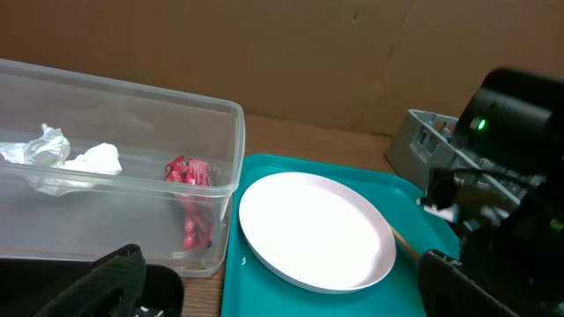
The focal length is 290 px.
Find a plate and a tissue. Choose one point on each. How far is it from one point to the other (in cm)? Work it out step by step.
Plate: pixel (318, 232), depth ≈ 34.3 cm
Tissue: pixel (44, 152), depth ≈ 25.4 cm
Offset in the image plane ≈ 27.3 cm
Depth offset = 34.3 − 25.4 = 8.9 cm
Straight-line distance = √(offset in the image plane² + depth offset²) = √(27.3² + 8.9²) = 28.7 cm
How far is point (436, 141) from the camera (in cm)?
46.2
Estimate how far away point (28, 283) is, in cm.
20.8
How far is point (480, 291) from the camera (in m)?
0.067
